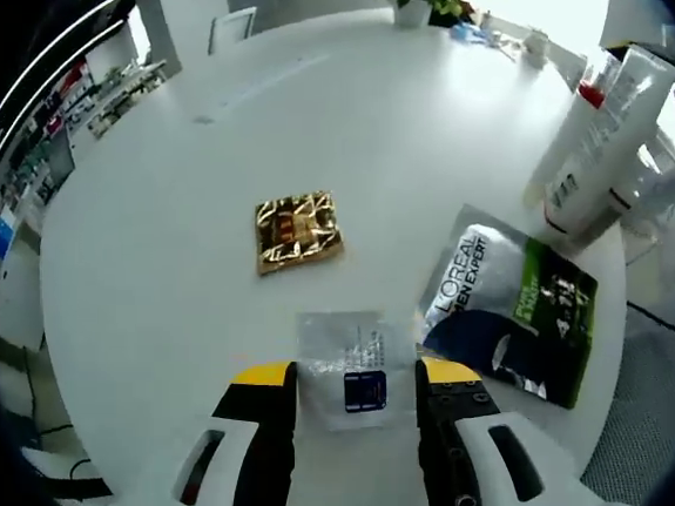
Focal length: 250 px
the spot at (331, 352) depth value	11.8 cm
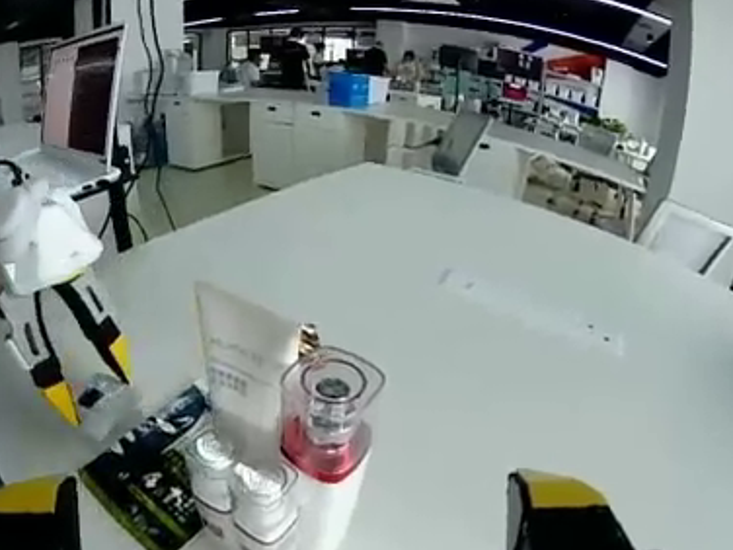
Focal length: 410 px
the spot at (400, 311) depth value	51.7 cm
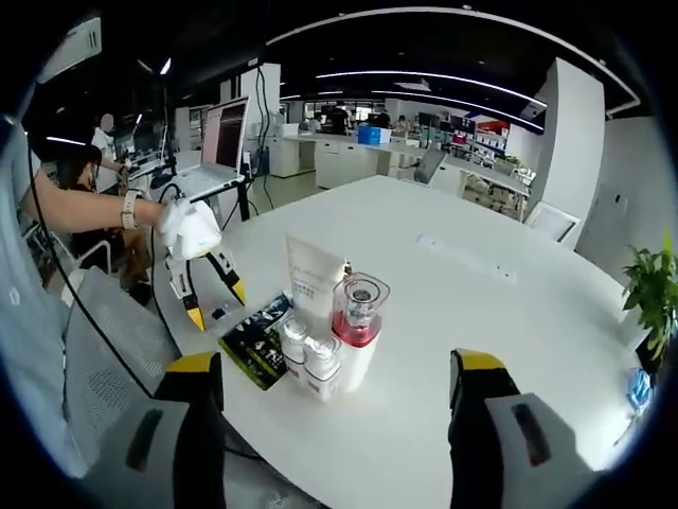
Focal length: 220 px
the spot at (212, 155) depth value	62.5 cm
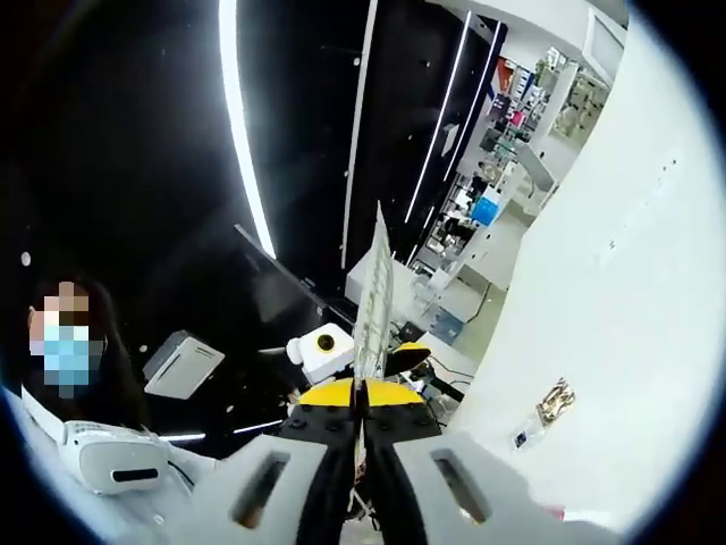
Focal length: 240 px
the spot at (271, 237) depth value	230.3 cm
